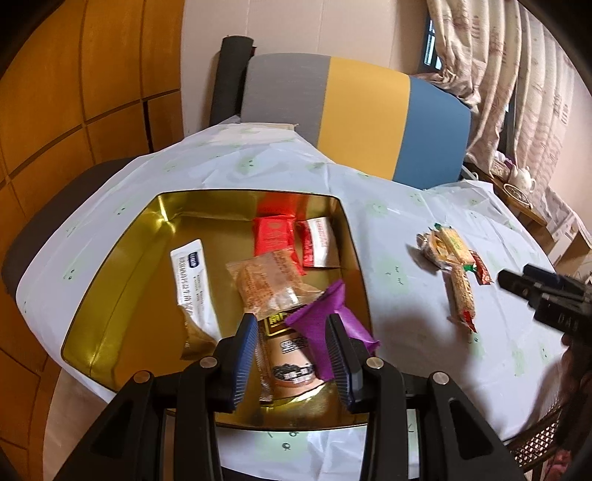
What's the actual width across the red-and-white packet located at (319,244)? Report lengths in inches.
approximately 1.7 in
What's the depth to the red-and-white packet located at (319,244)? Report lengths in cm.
approximately 27.8 cm
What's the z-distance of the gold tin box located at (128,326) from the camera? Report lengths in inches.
approximately 7.8 in
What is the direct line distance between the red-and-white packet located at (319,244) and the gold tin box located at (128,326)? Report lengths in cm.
approximately 24.7 cm
